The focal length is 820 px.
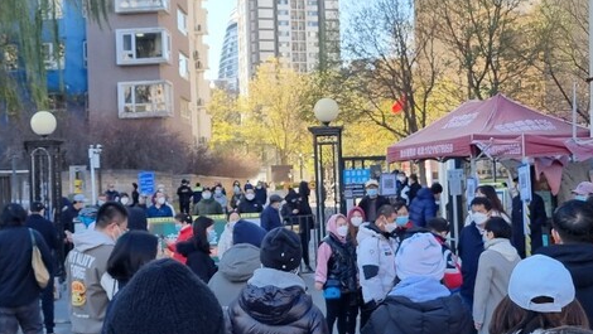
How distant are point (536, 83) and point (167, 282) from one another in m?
32.6

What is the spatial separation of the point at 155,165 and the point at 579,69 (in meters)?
20.3

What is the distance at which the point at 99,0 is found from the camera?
29.8 m

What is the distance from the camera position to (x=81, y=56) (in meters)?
47.2

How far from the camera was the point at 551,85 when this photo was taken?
3157 centimetres

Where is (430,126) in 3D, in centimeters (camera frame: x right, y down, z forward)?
(225, -68, 1411)

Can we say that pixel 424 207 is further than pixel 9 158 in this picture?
No

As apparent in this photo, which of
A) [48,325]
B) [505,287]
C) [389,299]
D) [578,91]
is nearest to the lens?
[389,299]

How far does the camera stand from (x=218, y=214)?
20392 mm

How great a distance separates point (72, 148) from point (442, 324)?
115 feet

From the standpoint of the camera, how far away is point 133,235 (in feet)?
18.3

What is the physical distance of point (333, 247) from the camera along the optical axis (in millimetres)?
9446

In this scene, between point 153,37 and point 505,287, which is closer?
point 505,287

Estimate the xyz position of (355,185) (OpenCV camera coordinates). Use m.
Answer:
(1.27, 0.41, 18.19)

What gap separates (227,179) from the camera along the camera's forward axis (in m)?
46.1

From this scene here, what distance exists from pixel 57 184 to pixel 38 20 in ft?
40.1

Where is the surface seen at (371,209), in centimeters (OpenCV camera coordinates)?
(143, 83, 1604)

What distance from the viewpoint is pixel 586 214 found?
4.78 meters

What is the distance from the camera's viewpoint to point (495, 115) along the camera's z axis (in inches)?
494

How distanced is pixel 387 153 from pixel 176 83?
34886mm

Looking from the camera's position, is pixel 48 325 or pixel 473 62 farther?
pixel 473 62

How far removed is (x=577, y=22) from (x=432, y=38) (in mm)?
7797

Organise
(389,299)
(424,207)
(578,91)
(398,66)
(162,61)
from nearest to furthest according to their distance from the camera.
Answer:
(389,299), (424,207), (578,91), (398,66), (162,61)
